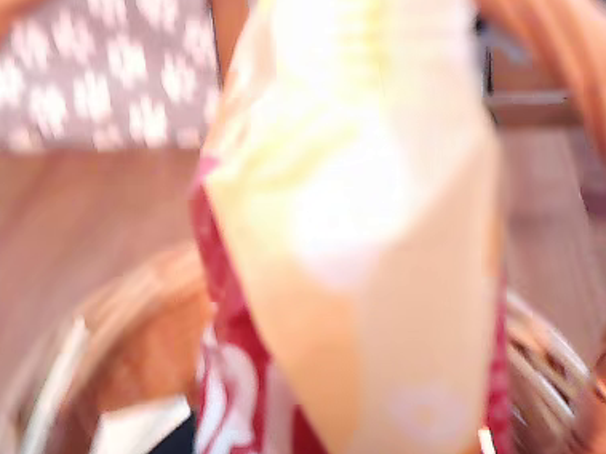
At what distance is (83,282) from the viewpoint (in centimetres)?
45.0

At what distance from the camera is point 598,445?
0.573ft

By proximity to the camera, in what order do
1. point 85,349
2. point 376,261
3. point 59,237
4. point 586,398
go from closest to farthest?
point 376,261
point 586,398
point 85,349
point 59,237

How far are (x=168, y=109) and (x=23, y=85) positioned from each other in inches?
4.76

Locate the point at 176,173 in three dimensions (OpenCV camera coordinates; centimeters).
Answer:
(-9.4, -4.0, 53.7)

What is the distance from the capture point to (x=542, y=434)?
205mm

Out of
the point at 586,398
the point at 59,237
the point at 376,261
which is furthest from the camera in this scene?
the point at 59,237

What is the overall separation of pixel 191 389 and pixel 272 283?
0.773 ft

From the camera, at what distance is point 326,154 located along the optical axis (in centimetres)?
6.8

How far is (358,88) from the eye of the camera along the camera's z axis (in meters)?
0.071

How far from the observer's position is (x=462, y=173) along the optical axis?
6.5 cm

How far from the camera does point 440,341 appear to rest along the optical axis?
63 mm

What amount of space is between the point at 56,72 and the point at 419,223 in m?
0.556

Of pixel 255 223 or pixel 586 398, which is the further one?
pixel 586 398

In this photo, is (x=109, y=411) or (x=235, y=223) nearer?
(x=235, y=223)

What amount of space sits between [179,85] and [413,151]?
19.95 inches

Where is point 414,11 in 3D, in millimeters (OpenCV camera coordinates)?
(11, -22, 74)

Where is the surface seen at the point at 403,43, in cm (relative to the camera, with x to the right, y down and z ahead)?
(1.0, -1.8, 7.2)

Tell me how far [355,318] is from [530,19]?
8.1cm

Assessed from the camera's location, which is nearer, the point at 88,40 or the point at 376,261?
the point at 376,261

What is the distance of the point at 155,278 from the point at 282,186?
0.205m

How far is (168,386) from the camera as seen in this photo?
0.922 ft

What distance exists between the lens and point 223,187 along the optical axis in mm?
70
